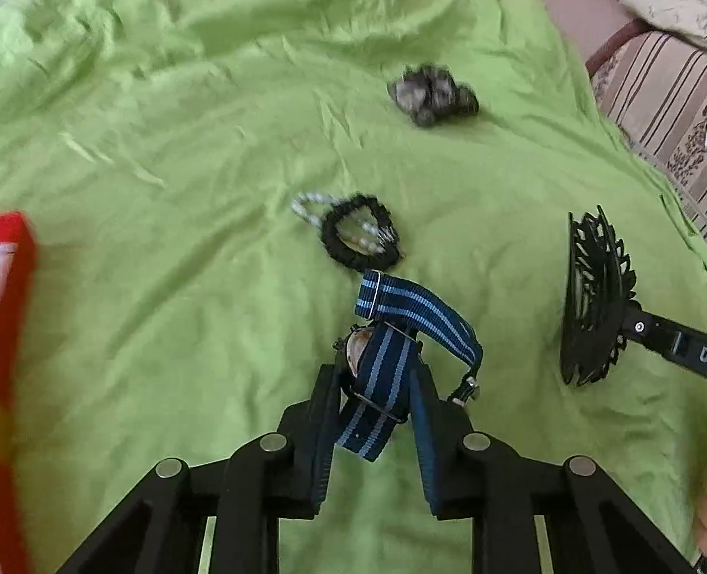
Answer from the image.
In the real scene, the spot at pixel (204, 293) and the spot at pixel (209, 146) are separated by 13.9 centimeters, point to point.
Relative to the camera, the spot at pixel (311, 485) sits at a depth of 6.6 centimeters.
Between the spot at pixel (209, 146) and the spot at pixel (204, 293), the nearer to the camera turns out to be the spot at pixel (204, 293).
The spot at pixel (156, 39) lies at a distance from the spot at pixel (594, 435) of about 56.2 centimeters.
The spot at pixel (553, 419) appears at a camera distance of 16.1 centimeters.
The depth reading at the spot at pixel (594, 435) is 15.7 centimeters.
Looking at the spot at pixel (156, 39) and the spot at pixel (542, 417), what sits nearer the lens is the spot at pixel (542, 417).
